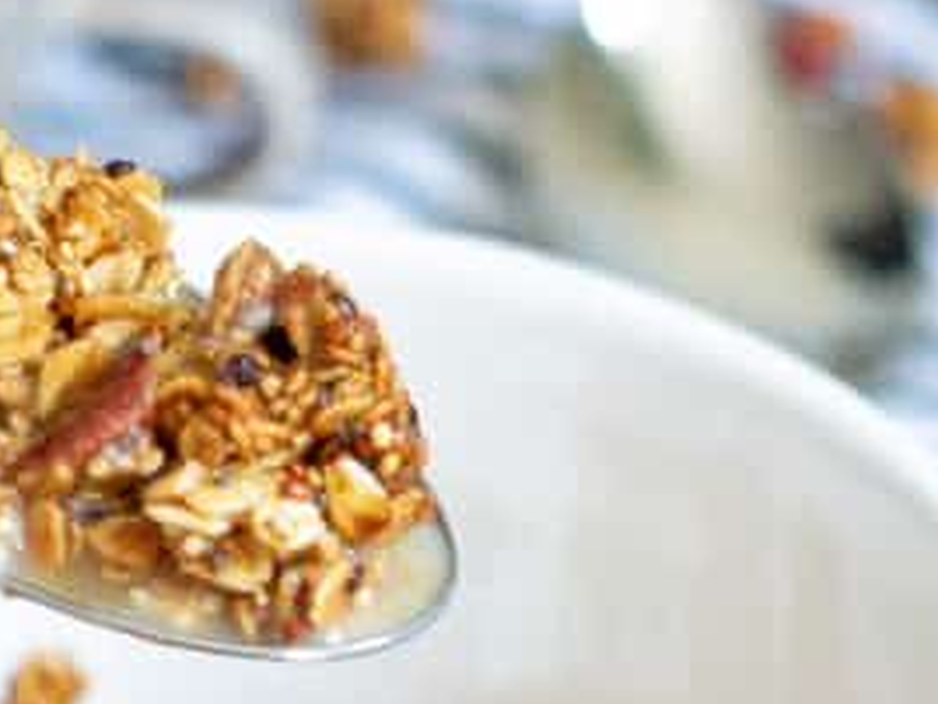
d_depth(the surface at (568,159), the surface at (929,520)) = 16.9 centimetres.
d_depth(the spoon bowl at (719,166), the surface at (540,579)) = 12.2 centimetres.
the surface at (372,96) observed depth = 73.7 centimetres.
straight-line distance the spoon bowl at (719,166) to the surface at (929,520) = 16.8 centimetres.
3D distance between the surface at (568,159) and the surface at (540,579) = 13.5 centimetres.
